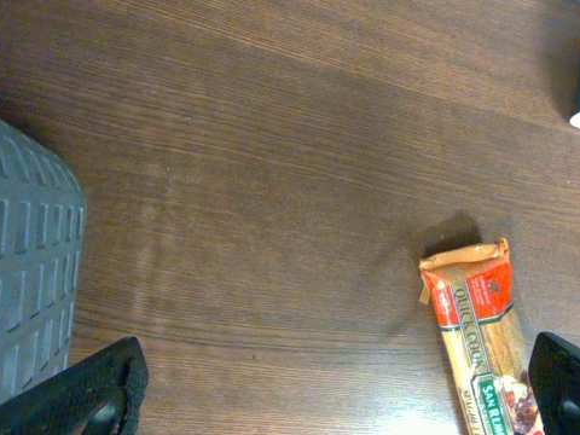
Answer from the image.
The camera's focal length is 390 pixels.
Input: Figure out the distance from the fingertips to the grey basket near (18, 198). Use inches. Answer in JSON.
Output: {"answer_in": 7}
